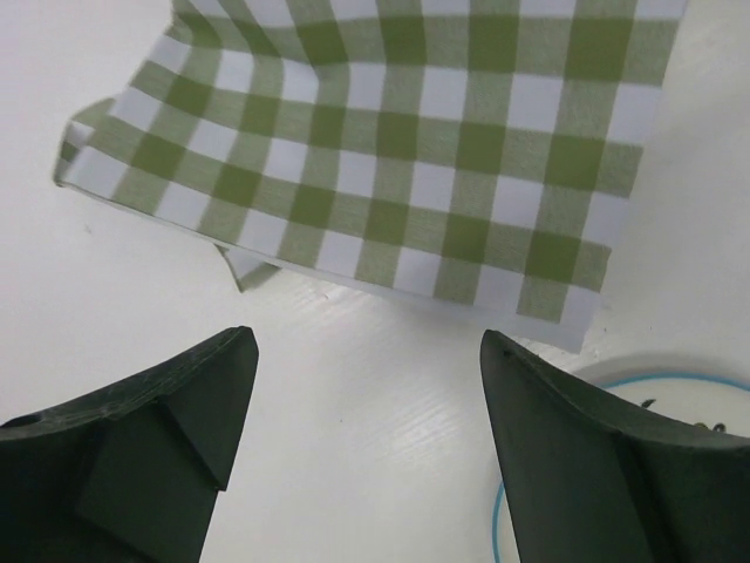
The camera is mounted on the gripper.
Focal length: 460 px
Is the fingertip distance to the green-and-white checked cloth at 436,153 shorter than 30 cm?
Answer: yes
